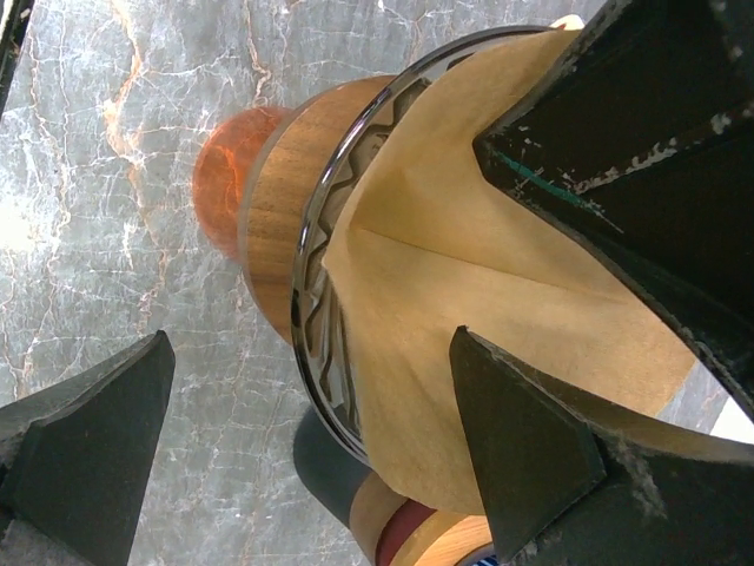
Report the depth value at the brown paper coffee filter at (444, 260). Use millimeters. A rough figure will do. 151 mm
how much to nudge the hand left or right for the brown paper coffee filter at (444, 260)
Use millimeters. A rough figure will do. 40 mm to the right
